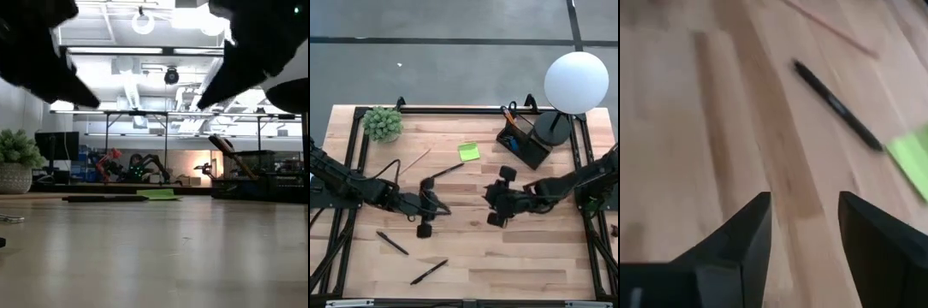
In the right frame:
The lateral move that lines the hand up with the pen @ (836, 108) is 4.8cm right.
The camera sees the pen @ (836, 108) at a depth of 30.1cm.
